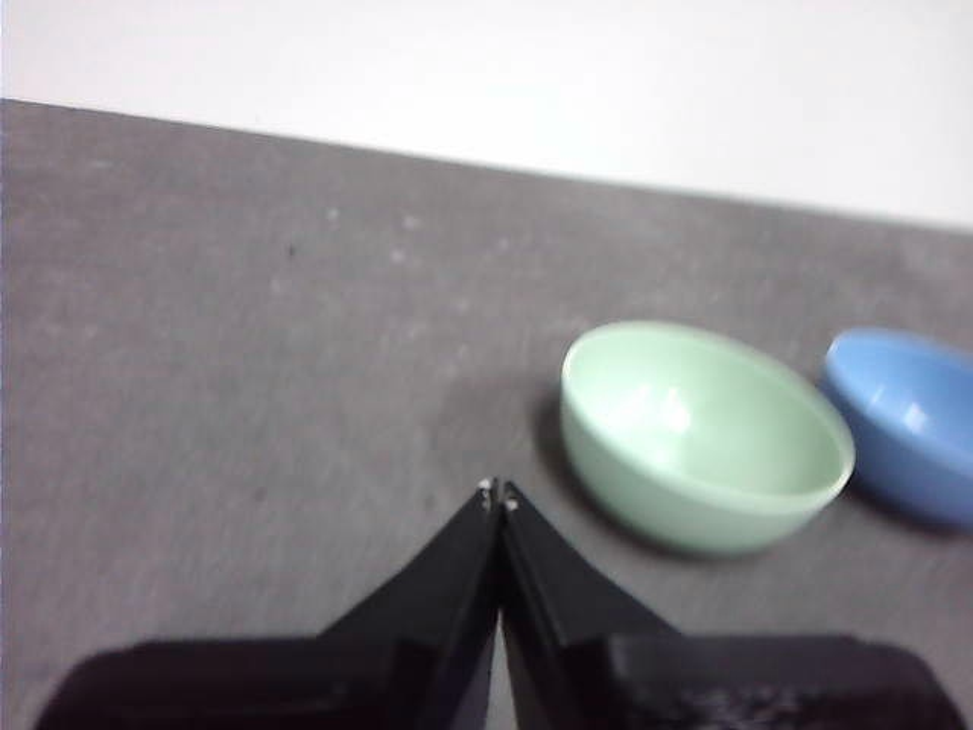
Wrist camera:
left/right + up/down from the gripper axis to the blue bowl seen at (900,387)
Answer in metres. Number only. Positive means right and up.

0.256, -0.095

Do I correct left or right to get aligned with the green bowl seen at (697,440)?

right

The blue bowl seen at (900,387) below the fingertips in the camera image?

no

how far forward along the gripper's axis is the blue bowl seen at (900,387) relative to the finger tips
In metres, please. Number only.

0.294

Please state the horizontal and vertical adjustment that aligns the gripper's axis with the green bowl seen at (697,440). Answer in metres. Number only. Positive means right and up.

0.108, -0.097

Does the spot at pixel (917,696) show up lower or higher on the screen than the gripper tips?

lower

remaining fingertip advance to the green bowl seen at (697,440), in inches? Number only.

8.7

